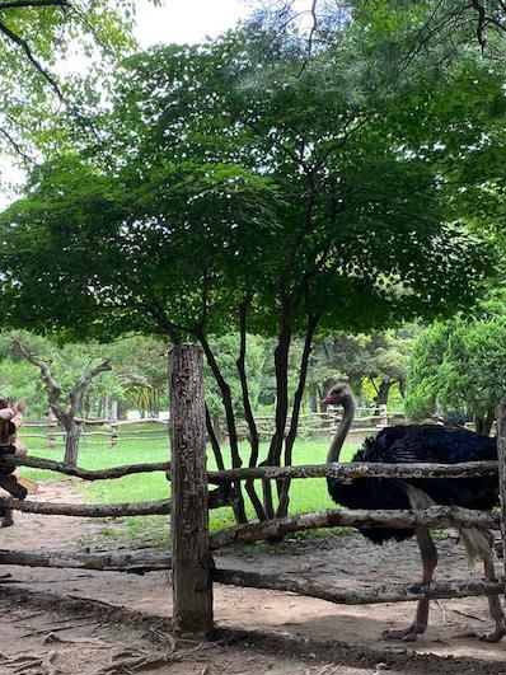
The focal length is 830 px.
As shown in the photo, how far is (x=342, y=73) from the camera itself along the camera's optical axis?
557 centimetres

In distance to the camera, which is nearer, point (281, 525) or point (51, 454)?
point (281, 525)

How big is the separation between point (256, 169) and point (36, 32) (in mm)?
6672

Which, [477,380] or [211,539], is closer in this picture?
[211,539]

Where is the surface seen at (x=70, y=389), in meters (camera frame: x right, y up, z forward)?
(-5.21, -1.51, 23.97)

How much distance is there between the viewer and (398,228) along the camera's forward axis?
759 centimetres

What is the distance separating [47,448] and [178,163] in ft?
78.5

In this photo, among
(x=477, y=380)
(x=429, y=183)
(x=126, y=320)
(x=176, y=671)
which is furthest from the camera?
(x=477, y=380)

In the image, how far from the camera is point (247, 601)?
5781 mm

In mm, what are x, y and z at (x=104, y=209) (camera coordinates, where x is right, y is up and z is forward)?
(-1225, 1064, 6973)

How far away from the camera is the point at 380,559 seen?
25.0 feet

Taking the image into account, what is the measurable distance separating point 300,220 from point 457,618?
3961 millimetres

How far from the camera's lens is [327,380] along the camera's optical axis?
31.0 metres

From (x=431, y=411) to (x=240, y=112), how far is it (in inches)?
271

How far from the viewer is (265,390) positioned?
97.1ft

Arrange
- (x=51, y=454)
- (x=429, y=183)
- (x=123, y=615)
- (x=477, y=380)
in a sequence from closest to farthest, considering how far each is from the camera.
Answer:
(x=123, y=615), (x=429, y=183), (x=477, y=380), (x=51, y=454)

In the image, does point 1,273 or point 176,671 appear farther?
point 1,273

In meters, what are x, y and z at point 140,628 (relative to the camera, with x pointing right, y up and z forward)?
(-0.68, -1.77, 5.03)

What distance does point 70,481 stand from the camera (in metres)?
17.5

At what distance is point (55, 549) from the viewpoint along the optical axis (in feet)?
28.0

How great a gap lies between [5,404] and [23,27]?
6806mm

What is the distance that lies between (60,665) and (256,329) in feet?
19.5

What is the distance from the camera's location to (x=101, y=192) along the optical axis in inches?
271
